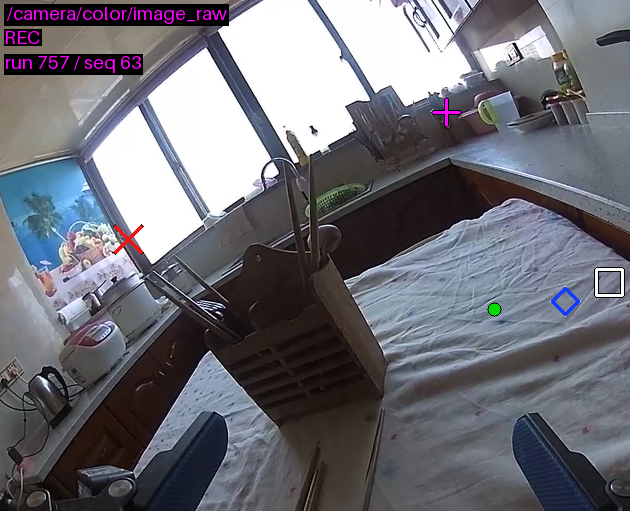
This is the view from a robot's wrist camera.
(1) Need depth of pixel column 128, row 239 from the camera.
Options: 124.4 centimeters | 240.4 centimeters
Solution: 240.4 centimeters
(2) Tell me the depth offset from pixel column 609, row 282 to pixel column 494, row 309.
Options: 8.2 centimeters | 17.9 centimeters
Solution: 8.2 centimeters
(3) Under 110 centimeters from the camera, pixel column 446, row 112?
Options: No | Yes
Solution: No
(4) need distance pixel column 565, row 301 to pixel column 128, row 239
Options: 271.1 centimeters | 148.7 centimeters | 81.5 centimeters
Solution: 271.1 centimeters
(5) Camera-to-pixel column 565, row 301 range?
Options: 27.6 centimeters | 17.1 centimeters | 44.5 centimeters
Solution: 27.6 centimeters
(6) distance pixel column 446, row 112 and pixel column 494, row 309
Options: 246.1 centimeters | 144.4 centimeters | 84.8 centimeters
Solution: 144.4 centimeters
